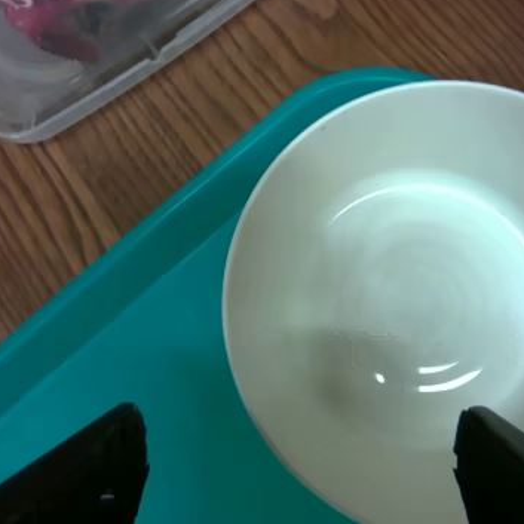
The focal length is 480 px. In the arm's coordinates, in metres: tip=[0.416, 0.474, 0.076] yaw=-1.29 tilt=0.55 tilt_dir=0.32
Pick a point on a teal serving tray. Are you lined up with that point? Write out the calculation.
Teal serving tray: at (120, 343)
Spot straight below the gripper: (304, 393)
Error right in the picture ≈ -0.067 m
Error up in the picture ≈ 0.012 m
Picture right, in the arm's axes = (cos(yaw), sin(yaw)) = (cos(-1.29), sin(-1.29)) = (0.277, -0.961)
Picture up, in the arm's axes = (-sin(yaw), cos(yaw)) = (0.961, 0.277)
Move = error right × picture right + error up × picture up = -0.067 × (0.277, -0.961) + 0.012 × (0.961, 0.277) = (-0.007, 0.068) m
New position = tip + move = (0.416, 0.474) + (-0.007, 0.068) = (0.409, 0.542) m
Length of the move = √((-0.007)² + 0.068²) = 0.068 m
Lined up (within 0.02 m)? 0.068 ≥ 0.02, so no
